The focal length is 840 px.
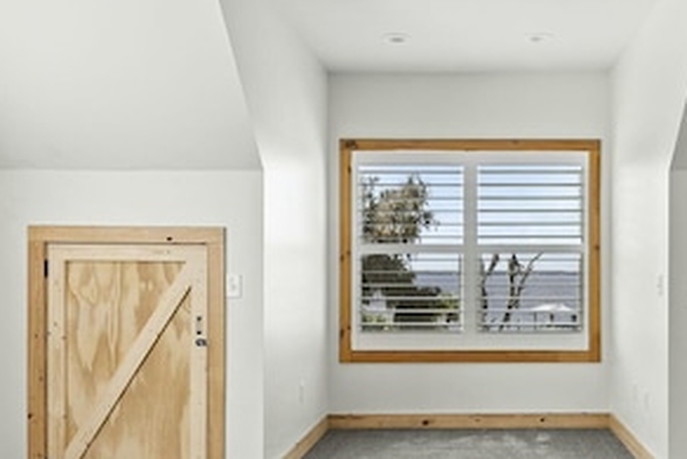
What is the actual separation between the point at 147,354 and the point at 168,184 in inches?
37.0

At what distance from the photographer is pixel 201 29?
13.5ft

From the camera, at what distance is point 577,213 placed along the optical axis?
639cm

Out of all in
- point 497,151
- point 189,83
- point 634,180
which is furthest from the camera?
point 497,151

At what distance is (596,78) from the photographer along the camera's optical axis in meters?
6.31

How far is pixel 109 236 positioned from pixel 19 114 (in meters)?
0.76

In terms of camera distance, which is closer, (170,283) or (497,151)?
(170,283)

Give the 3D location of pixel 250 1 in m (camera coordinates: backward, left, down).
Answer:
(-4.44, 0.45, -1.14)

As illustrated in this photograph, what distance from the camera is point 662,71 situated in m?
4.53

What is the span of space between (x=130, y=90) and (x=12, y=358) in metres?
1.66

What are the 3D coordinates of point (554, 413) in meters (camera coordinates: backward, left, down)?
(-6.16, -1.60, 1.39)

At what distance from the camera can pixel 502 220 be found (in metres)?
6.47

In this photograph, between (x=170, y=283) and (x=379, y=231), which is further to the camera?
(x=379, y=231)

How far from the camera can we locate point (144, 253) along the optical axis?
15.9 ft

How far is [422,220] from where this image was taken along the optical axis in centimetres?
656

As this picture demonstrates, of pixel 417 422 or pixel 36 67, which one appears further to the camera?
pixel 417 422

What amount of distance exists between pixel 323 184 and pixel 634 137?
230 centimetres

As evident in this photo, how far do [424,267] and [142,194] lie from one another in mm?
2448

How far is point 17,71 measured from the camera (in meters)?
4.41

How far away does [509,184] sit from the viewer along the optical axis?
6476 mm

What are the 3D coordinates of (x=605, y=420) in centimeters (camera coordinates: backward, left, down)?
(-609, -198, 144)

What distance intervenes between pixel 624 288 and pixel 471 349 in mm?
1285

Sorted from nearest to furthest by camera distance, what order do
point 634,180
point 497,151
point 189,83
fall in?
point 189,83, point 634,180, point 497,151
